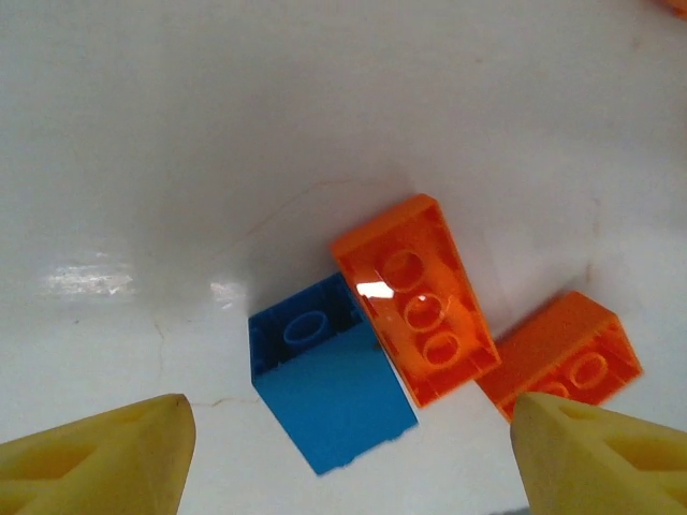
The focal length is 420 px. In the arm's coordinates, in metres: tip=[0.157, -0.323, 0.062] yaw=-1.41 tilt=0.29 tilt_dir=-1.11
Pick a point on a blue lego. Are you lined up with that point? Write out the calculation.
Blue lego: pixel (327, 386)
Where the gripper would land: (336, 380)
Gap right in the picture ≈ -0.002 m
Gap up in the picture ≈ -0.002 m
Picture right, in the arm's axes = (cos(yaw), sin(yaw)) = (cos(-1.41), sin(-1.41)) = (0.160, -0.987)
Picture up, in the arm's axes = (-sin(yaw), cos(yaw)) = (0.987, 0.160)
Move = gap right * picture right + gap up * picture up = -0.002 * (0.160, -0.987) + (-0.002) * (0.987, 0.160) = (-0.002, 0.002) m
Target = tip + move = (0.157, -0.323) + (-0.002, 0.002) = (0.155, -0.321) m
Distance to move = sqrt((-0.002)^2 + 0.002^2) = 0.003 m
Lined up (within 0.02 m)? 0.003 < 0.02, so yes
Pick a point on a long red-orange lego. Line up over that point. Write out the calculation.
Long red-orange lego: pixel (413, 295)
Where the gripper would land: (336, 380)
Gap right in the picture ≈ 0.028 m
Gap up in the picture ≈ 0.011 m
Picture right, in the arm's axes = (cos(yaw), sin(yaw)) = (cos(-1.41), sin(-1.41)) = (0.160, -0.987)
Picture up, in the arm's axes = (-sin(yaw), cos(yaw)) = (0.987, 0.160)
Move = gap right * picture right + gap up * picture up = 0.028 * (0.160, -0.987) + 0.011 * (0.987, 0.160) = (0.015, -0.026) m
Target = tip + move = (0.157, -0.323) + (0.015, -0.026) = (0.172, -0.349) m
Distance to move = sqrt(0.015^2 + (-0.026)^2) = 0.030 m
Lined up already (within 0.02 m)? 0.030 >= 0.02, so no
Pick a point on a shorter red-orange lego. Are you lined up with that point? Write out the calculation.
Shorter red-orange lego: pixel (558, 354)
Where the gripper would land: (336, 380)
Gap right in the picture ≈ 0.074 m
Gap up in the picture ≈ -0.012 m, after correcting for the viewing angle (in raw pixels, the point is above the landing spot)
Picture right, in the arm's axes = (cos(yaw), sin(yaw)) = (cos(-1.41), sin(-1.41)) = (0.160, -0.987)
Picture up, in the arm's axes = (-sin(yaw), cos(yaw)) = (0.987, 0.160)
Move = gap right * picture right + gap up * picture up = 0.074 * (0.160, -0.987) + (-0.012) * (0.987, 0.160) = (0.000, -0.075) m
Target = tip + move = (0.157, -0.323) + (0.000, -0.075) = (0.157, -0.398) m
Distance to move = sqrt(0.000^2 + (-0.075)^2) = 0.075 m
Lined up (within 0.02 m)? 0.075 >= 0.02, so no
